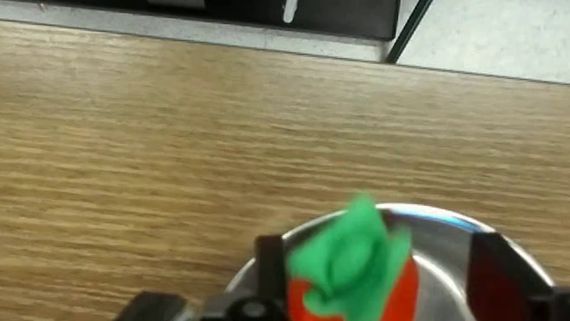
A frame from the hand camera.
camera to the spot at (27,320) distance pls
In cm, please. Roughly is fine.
Around 23cm
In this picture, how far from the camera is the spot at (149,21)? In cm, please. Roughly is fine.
Around 91cm
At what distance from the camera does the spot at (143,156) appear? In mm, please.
Around 232mm
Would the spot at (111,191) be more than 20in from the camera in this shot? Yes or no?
No
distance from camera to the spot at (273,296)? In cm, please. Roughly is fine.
Around 13cm
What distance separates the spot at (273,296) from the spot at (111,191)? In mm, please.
Around 122mm
